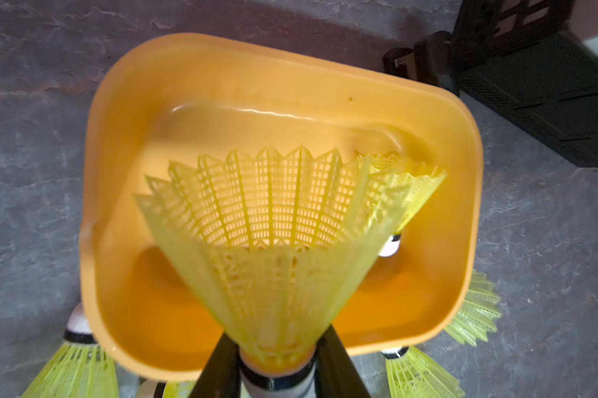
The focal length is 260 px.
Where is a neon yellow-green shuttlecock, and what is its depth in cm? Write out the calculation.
Location: (477, 315)
Opposite edges: (463, 343), (493, 284)
Apparent size = √((493 - 463)² + (343 - 284)²) = 66 px
Actual size ≈ 5.6 cm
Distance from the camera = focal length · actual size / apparent size = 260 · 5.6 / 66 = 22.1 cm
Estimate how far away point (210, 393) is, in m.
0.06
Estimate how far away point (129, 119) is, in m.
0.14
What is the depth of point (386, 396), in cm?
26.0
